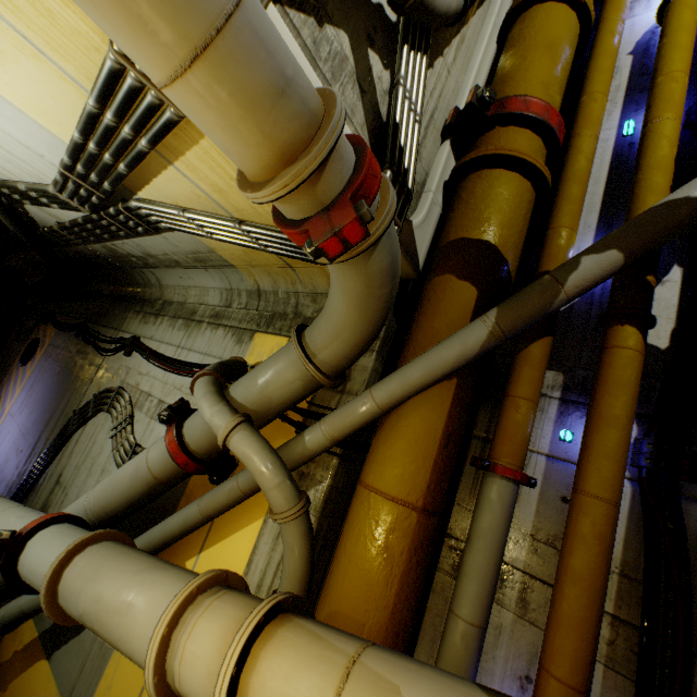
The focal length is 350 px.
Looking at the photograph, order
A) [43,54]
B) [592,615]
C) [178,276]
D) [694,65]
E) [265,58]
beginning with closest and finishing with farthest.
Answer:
1. [265,58]
2. [592,615]
3. [43,54]
4. [694,65]
5. [178,276]

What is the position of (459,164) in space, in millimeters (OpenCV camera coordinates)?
(1052, -1746, 3316)

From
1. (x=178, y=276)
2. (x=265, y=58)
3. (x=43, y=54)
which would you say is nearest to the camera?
(x=265, y=58)

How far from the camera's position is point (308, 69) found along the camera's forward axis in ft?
6.75

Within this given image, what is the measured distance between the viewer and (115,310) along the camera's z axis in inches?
295

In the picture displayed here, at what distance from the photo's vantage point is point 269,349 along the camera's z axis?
167 inches

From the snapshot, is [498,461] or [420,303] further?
[420,303]

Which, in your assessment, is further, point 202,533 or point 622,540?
point 202,533

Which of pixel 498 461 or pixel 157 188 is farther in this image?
pixel 157 188

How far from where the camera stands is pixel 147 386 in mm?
5480

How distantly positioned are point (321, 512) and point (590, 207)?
372 cm

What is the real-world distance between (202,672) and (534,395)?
2.54 metres

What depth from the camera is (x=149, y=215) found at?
3670mm

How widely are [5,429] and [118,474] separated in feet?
24.5

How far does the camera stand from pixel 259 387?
2.97 metres

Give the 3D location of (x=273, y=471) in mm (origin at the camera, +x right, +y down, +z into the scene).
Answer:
(-565, 928, 2641)

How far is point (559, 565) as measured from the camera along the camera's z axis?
2127mm

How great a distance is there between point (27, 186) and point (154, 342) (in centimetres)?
261

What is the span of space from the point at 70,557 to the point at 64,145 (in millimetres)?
3489

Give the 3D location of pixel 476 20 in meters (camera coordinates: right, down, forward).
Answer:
(1.42, -3.64, 3.86)

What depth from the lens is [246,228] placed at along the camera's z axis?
321 centimetres

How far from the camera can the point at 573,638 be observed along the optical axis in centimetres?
192

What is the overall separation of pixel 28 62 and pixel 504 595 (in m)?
4.86
